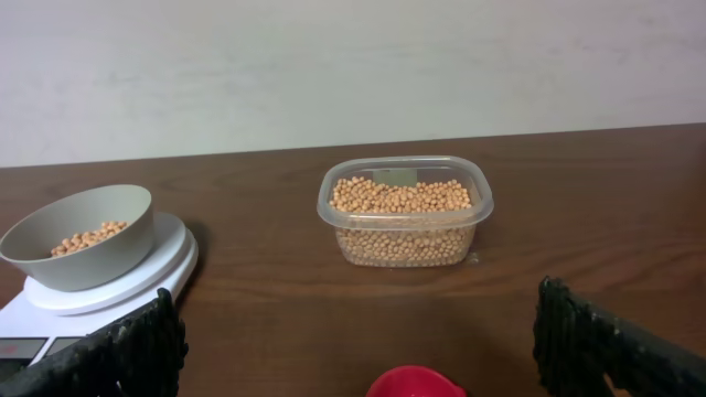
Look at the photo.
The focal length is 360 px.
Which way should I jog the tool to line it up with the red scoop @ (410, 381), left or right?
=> right
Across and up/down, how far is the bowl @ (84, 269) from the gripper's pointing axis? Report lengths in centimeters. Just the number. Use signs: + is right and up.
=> [-21.5, -10.2]
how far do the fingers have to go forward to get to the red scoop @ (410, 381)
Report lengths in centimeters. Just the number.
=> 8.0
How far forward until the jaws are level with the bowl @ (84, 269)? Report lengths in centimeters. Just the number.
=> 16.3
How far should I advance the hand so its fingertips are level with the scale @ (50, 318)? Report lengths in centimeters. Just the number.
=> 16.0
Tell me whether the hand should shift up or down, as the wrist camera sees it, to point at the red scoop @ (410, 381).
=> down
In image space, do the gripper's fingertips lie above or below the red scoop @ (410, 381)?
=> above
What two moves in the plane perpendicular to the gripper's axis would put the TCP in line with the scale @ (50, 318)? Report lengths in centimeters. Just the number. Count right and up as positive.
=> [-25.9, -15.1]
